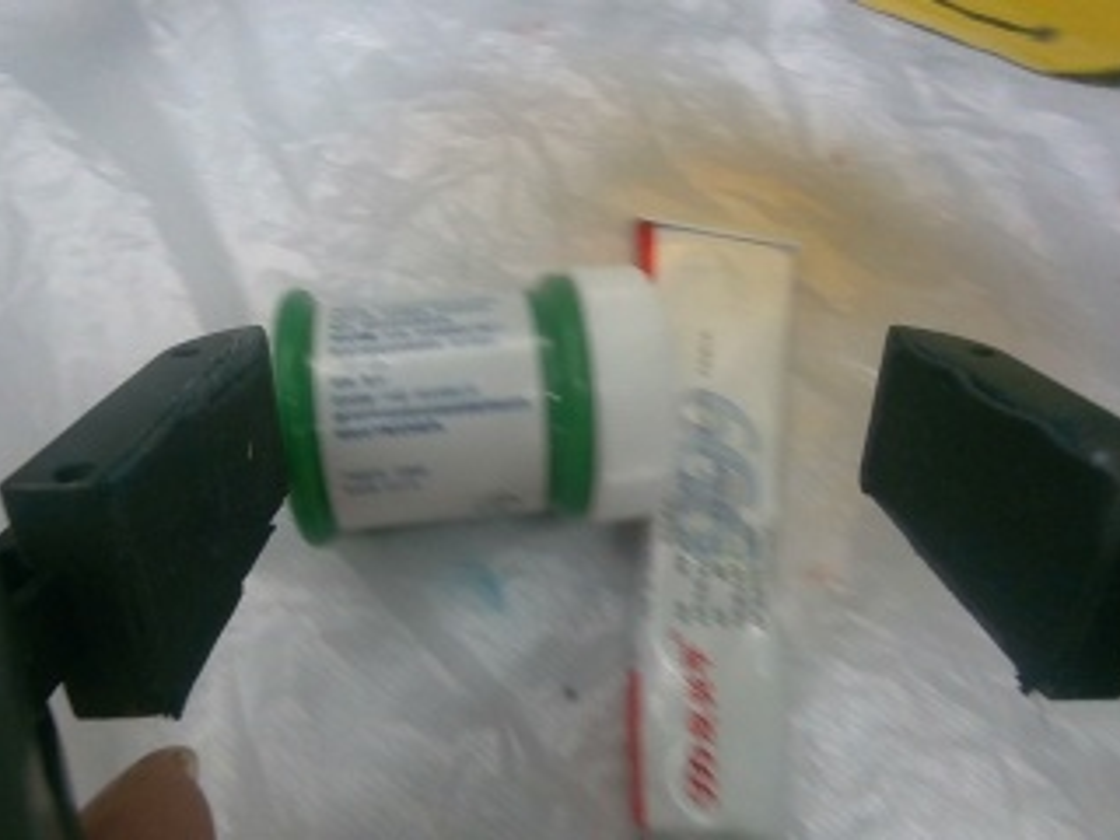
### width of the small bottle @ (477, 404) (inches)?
Around 1.3 in, I'd say.

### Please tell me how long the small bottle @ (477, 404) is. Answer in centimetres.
5.3 cm.

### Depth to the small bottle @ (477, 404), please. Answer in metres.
Estimated at 0.106 m.

